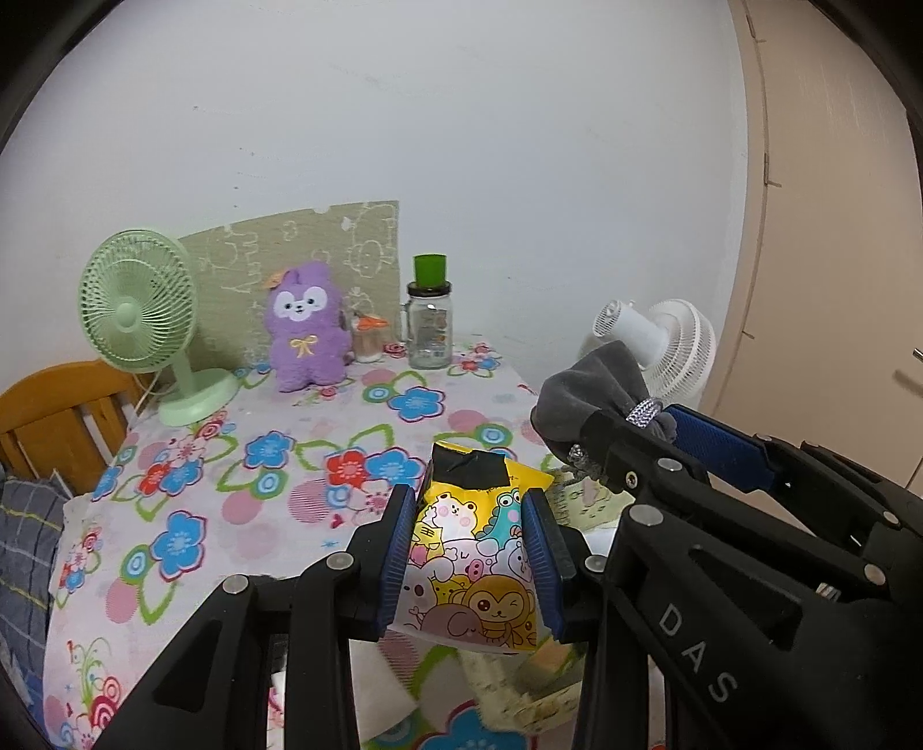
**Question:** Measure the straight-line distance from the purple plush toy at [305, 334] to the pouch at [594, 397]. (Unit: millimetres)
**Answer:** 502mm

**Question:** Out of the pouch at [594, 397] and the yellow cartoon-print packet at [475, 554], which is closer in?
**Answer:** the yellow cartoon-print packet

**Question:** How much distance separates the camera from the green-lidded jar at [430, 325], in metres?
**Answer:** 0.561m

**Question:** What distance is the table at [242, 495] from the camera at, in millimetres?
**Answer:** 341mm

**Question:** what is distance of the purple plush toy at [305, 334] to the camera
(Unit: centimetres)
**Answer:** 51.7cm

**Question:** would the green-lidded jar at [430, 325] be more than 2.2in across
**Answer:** yes

